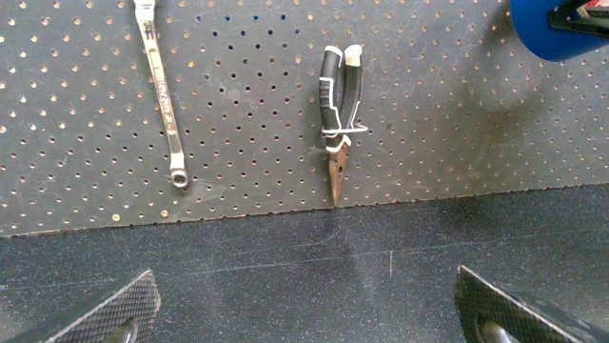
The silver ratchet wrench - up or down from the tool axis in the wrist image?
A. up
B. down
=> A.
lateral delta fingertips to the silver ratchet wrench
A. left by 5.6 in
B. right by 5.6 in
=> A.
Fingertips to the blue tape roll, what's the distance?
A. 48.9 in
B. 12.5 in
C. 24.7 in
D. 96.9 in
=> B.
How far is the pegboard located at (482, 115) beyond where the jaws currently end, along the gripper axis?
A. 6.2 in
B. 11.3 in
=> B.
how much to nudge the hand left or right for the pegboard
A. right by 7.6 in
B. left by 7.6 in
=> A.
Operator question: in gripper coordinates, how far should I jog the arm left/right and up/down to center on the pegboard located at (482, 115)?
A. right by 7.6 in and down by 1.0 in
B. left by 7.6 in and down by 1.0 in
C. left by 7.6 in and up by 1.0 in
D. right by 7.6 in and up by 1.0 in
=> A.
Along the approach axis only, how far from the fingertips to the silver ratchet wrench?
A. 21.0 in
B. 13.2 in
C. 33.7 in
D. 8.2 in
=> D.
